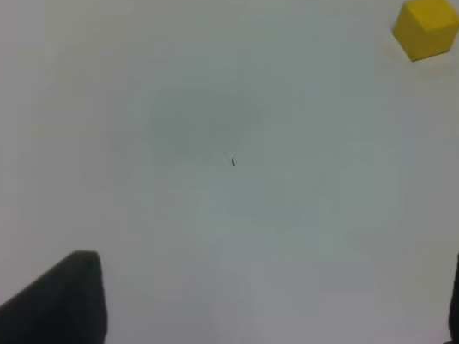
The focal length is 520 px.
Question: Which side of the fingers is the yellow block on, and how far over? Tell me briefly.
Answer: From here, 134 millimeters right.

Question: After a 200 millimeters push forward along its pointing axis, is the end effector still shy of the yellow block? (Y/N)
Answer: Y

